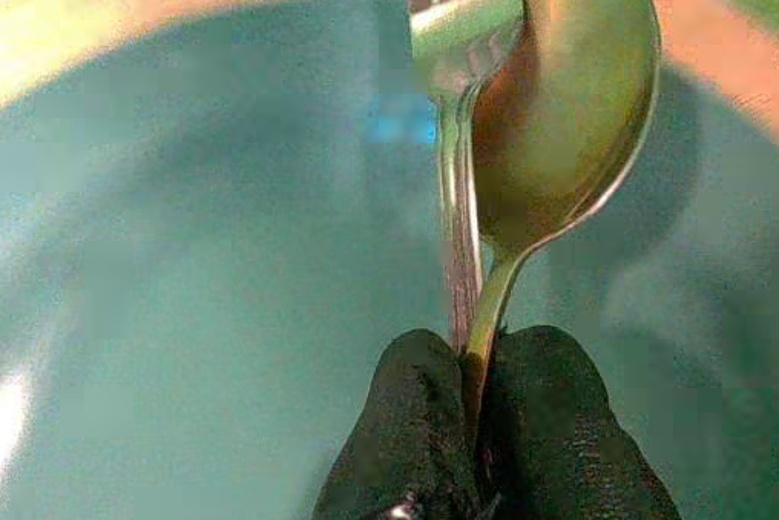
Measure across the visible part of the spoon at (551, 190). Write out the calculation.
Actual size: about 2.4 cm
Endpoints: (475, 159), (598, 210)
Apparent size = sqrt((598 - 475)^2 + (210 - 159)^2) = 133 px
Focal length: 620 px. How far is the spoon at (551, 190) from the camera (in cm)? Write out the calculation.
Depth = focal length * actual size / apparent size = 620 * 2.4 / 133 = 11.2 cm
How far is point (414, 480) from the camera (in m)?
0.064
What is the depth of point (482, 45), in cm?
11.4
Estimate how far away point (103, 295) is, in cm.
14.3
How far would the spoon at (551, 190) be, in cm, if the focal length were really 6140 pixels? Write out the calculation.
Depth = focal length * actual size / apparent size = 6140 * 2.4 / 133 = 110.8 cm
